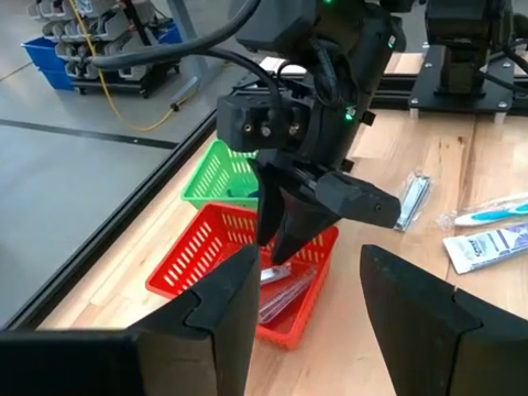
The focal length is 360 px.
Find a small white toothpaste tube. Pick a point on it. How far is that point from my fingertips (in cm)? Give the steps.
Where the fingertips would meet: at (313, 263), depth ≈ 11.0 cm
Small white toothpaste tube: at (479, 251), depth ≈ 32.6 cm
Ahead = object depth − fingertip depth = 32.6 − 11.0 = 21.6 cm
Right of the fingertips ≈ 17.3 cm
Down from the fingertips ≈ 2.7 cm
Straight-line distance = √(ahead² + right² + down²) = √(21.6² + 17.3² + 2.7²) = 27.8 cm
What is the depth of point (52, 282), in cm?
40.9
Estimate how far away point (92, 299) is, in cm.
39.8
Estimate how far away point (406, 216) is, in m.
0.38
